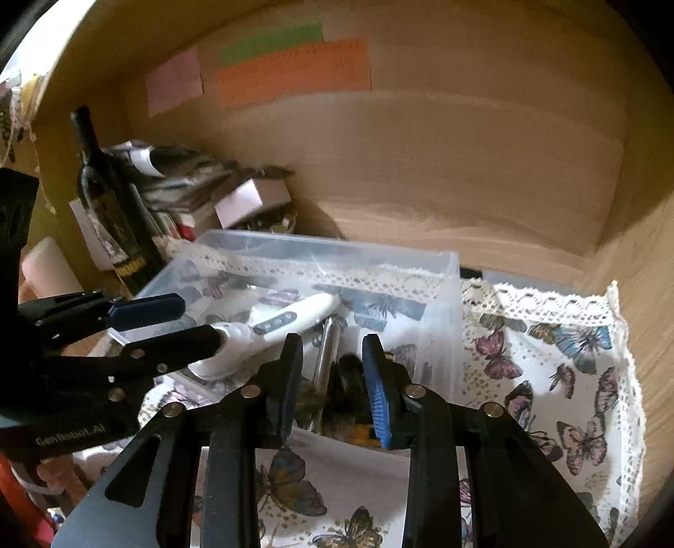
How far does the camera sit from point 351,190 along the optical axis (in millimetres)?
305

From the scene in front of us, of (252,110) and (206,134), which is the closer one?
(252,110)

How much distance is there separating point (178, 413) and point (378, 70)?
0.306 meters

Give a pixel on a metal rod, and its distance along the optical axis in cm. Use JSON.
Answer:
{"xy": [327, 358], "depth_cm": 19.8}

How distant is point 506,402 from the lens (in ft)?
0.513

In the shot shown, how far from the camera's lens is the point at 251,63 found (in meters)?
0.226

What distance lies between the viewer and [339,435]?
0.519ft

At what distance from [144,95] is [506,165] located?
564 mm

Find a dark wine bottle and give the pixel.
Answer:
(105,198)

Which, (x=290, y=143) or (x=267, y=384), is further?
(x=290, y=143)

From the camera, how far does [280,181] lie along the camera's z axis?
31.9 centimetres

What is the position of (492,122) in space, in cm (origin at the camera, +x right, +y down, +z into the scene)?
(16.4, -16.1, 19.1)

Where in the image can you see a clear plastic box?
(337,249)

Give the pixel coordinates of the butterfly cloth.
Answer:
(548, 363)

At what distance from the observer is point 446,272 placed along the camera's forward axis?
8.06 inches

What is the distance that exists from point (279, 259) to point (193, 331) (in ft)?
0.561

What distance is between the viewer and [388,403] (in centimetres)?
7.3

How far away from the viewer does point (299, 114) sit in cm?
26.1

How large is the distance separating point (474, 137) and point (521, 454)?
27.3 centimetres

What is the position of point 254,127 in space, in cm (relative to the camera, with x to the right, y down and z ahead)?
(-9.9, -19.9, 28.8)

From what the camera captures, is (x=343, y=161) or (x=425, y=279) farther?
(x=343, y=161)
